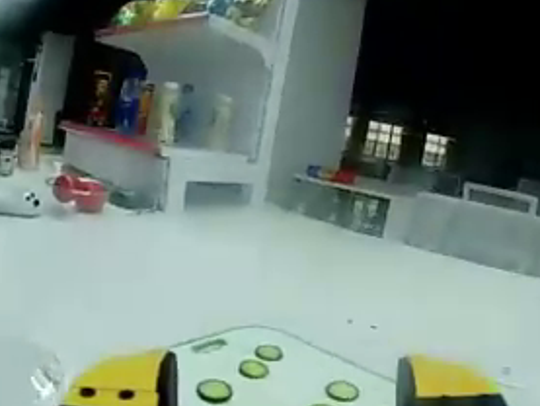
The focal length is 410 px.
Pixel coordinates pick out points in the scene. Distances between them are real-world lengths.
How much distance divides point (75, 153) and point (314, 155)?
2447 millimetres

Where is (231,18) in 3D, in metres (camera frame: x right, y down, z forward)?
(-0.122, -0.548, 1.140)

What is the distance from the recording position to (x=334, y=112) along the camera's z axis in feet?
12.07

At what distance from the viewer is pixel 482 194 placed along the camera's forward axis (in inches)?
79.38

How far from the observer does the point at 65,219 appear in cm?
78.9

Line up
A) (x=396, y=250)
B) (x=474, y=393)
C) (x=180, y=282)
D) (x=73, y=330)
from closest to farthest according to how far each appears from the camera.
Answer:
(x=474, y=393)
(x=73, y=330)
(x=180, y=282)
(x=396, y=250)

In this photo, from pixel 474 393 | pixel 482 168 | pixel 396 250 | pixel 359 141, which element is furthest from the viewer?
pixel 359 141

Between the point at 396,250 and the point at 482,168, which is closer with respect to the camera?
the point at 396,250

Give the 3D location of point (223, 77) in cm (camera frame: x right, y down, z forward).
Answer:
(-15.9, -41.6, 132.1)

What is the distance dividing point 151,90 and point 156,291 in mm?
1114

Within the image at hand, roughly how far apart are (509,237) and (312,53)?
2706 mm

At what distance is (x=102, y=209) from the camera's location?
36.37 inches

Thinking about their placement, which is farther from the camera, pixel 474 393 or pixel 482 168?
pixel 482 168

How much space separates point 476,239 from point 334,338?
28.32 inches

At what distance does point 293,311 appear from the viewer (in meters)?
0.57

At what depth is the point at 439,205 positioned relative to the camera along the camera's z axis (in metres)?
1.11

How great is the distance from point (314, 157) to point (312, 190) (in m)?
0.48

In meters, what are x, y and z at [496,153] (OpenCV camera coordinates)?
(2.128, -0.431, 3.446)

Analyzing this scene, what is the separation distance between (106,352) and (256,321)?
0.21m

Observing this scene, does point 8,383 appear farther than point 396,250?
No

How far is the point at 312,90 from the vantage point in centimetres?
337.4

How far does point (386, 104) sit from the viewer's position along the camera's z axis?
4056 mm

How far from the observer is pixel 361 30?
3.84 metres
